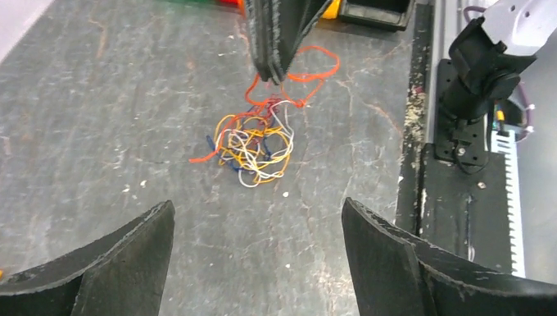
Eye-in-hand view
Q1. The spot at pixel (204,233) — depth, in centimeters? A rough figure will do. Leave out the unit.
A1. 46

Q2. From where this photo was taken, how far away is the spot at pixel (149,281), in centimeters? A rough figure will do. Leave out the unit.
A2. 11

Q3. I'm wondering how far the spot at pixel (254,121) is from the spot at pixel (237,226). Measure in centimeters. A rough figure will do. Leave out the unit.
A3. 17

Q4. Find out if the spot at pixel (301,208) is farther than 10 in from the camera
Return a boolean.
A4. True

